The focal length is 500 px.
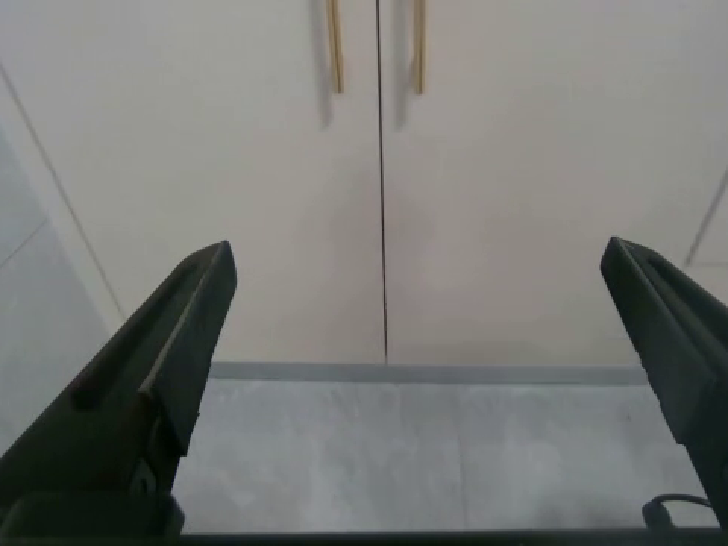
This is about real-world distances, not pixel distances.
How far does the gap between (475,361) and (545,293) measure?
180 millimetres

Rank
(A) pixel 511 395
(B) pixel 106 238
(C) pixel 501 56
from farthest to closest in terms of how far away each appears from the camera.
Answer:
(A) pixel 511 395 → (B) pixel 106 238 → (C) pixel 501 56

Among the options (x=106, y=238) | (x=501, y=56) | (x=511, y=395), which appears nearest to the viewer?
(x=501, y=56)

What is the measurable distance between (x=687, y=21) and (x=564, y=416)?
0.641 metres

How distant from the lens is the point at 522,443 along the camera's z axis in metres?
0.830

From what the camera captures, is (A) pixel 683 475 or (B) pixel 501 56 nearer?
(B) pixel 501 56

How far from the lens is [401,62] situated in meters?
0.513

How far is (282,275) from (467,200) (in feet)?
0.914

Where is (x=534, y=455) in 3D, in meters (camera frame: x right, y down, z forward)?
(0.290, 0.309, 0.814)

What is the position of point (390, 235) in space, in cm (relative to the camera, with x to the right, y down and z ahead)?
(3.7, -5.0, 65.7)

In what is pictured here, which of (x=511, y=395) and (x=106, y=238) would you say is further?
(x=511, y=395)

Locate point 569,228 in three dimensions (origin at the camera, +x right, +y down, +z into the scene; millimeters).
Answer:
(272, -59, 637)

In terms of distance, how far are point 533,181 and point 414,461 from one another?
0.499 m

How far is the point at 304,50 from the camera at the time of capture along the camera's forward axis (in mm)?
509

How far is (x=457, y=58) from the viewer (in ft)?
1.662

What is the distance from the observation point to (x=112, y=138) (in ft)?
1.898

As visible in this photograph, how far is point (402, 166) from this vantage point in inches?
23.20

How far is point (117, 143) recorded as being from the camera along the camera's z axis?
1.911 ft

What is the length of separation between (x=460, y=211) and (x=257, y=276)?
0.300m

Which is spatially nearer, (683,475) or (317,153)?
(317,153)

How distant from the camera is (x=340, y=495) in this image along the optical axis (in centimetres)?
78.4

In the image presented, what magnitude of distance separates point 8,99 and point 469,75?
1.634 ft

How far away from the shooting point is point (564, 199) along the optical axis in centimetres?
60.8
